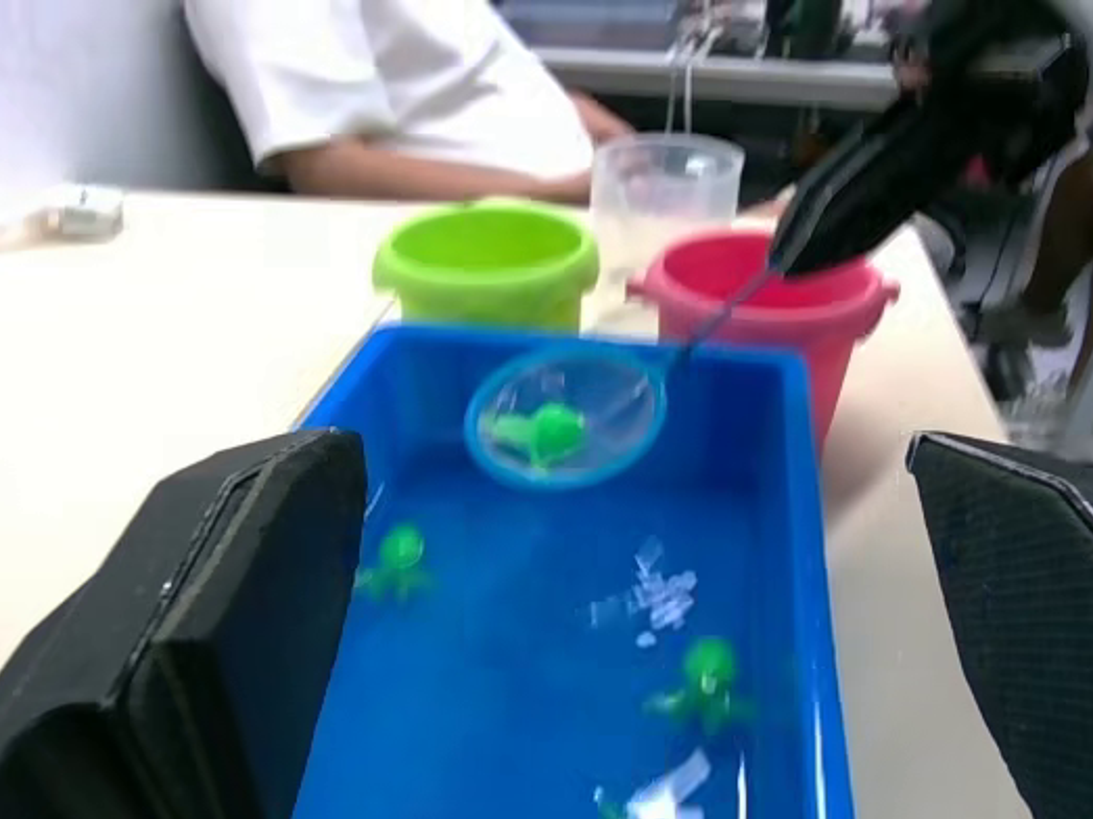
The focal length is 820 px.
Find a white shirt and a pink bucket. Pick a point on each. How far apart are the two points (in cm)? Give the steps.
White shirt: pixel (427, 78), depth ≈ 90.9 cm
Pink bucket: pixel (818, 314), depth ≈ 28.0 cm
Gap across the image ≈ 48.6 cm
Depth gap = 90.9 - 28.0 = 62.9 cm
Distance = sqrt(gap across the image^2 + depth gap^2) = sqrt(48.6^2 + 62.9^2) = 79.5 cm
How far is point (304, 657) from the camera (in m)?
0.075
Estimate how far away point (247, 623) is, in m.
0.063
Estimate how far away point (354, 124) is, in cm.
88.3
